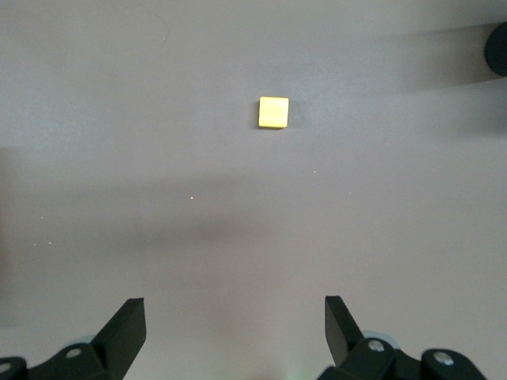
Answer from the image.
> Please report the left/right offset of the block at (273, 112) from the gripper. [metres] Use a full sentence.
The horizontal offset in the image from the tool tip to the block at (273, 112) is 0.046 metres to the right.
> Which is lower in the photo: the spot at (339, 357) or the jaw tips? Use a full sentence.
In the photo, the spot at (339, 357) appears lower than the jaw tips.
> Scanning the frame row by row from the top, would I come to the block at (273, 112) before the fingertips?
Yes.
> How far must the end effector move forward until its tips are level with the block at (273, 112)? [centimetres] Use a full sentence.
Depth-wise, along the approach, the block at (273, 112) lies in front of the fingers by 39.4 centimetres.
